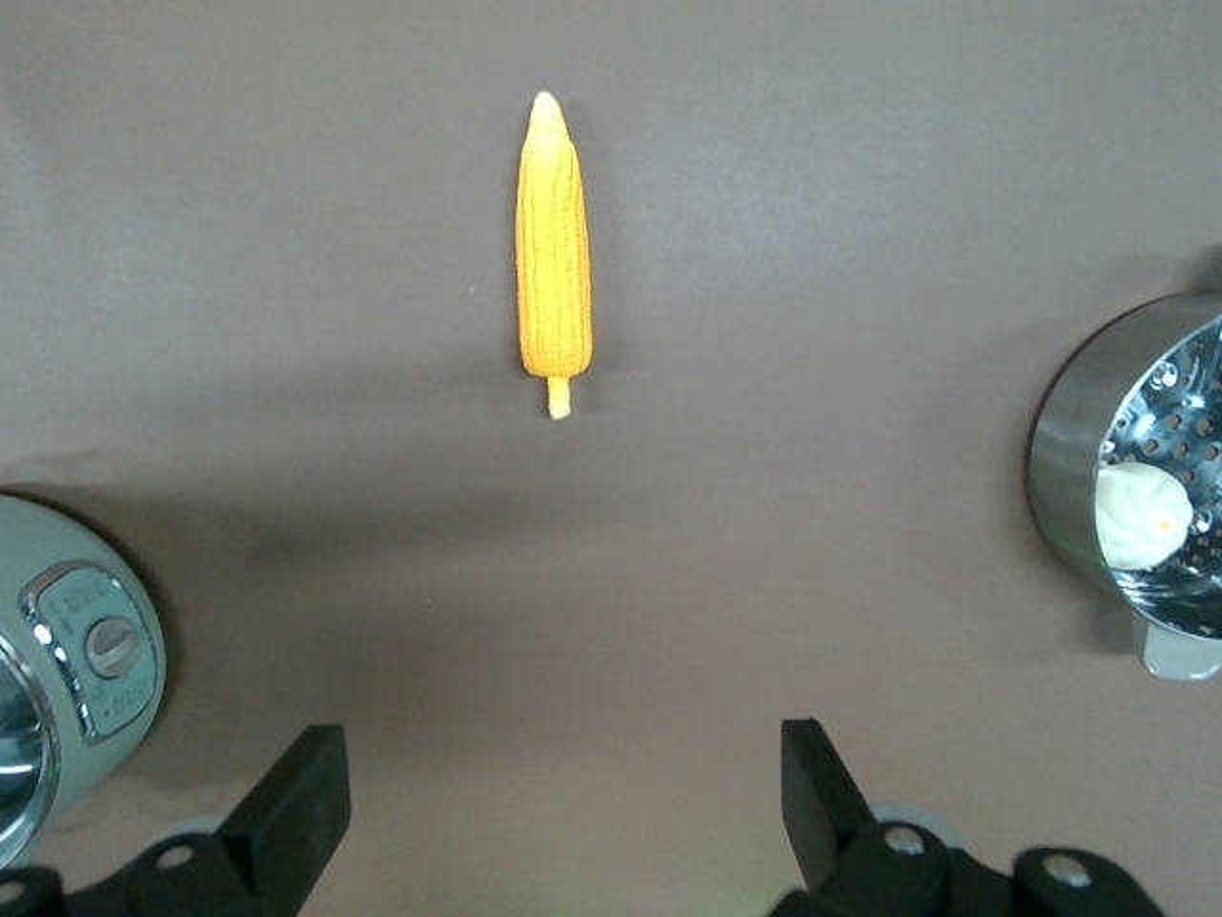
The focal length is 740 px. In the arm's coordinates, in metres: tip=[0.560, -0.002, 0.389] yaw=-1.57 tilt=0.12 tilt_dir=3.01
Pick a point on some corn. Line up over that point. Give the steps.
Corn: at (554, 243)
Where the gripper would land: (604, 417)
Gap right in the image ≈ -0.029 m
Gap up in the image ≈ 0.121 m
Image right, in the arm's axes = (cos(yaw), sin(yaw)) = (cos(-1.57), sin(-1.57)) = (0.001, -1.000)
Image up, in the arm's axes = (-sin(yaw), cos(yaw)) = (1.000, 0.001)
Move = gap right × image right + gap up × image up = -0.029 × (0.001, -1.000) + 0.121 × (1.000, 0.001) = (0.121, 0.029) m
Target = tip + move = (0.560, -0.002) + (0.121, 0.029) = (0.681, 0.027) m
Distance to move = √(0.121² + 0.029²) = 0.124 m
Already lined up (within 0.02 m)? 0.124 ≥ 0.02, so no
